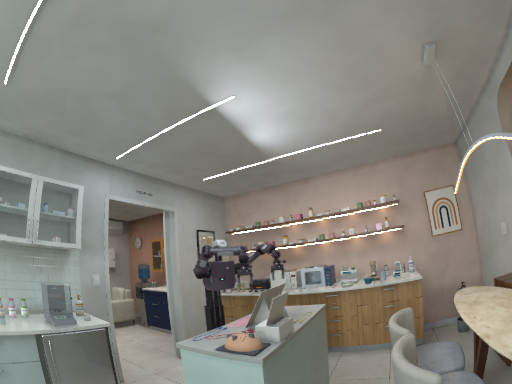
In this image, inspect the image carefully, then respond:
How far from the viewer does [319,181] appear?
3.737m

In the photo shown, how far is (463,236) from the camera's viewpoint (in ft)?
8.303

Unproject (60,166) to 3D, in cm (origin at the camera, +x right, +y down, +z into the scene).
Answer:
(-198.9, -25.9, 200.3)

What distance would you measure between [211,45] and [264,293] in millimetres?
1580

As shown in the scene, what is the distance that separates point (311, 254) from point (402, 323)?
2.142 metres

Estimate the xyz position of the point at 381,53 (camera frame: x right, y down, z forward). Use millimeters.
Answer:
(828, -913, 1336)

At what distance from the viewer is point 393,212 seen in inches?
122.36

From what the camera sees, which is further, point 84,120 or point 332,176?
point 332,176

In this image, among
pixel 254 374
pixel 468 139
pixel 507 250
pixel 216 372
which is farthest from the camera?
pixel 468 139

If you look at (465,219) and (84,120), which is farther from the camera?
(465,219)

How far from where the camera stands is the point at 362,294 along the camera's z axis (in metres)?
2.600

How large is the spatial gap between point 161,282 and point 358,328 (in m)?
4.152

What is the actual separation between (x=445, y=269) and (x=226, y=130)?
3.253 metres

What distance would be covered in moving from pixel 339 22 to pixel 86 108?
6.064 ft

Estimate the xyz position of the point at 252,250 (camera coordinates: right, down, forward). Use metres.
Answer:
(-0.054, 0.910, 3.831)

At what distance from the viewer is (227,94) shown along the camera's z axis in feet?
5.642

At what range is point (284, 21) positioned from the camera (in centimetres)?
111.6

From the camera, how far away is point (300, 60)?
1427mm

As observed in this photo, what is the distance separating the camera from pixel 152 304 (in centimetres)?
424.8

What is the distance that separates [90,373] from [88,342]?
0.862 feet

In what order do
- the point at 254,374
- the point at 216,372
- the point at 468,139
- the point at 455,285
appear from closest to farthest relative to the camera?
the point at 254,374 → the point at 216,372 → the point at 468,139 → the point at 455,285

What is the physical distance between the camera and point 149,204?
118.31 inches

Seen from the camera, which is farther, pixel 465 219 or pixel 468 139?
pixel 465 219
